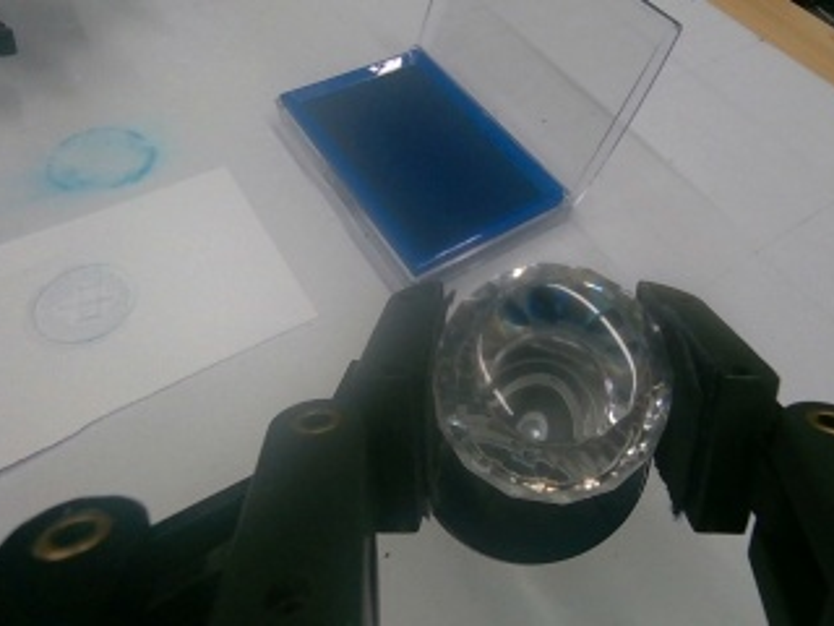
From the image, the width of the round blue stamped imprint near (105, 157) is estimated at 4.9 centimeters.
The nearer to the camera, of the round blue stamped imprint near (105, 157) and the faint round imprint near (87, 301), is the faint round imprint.
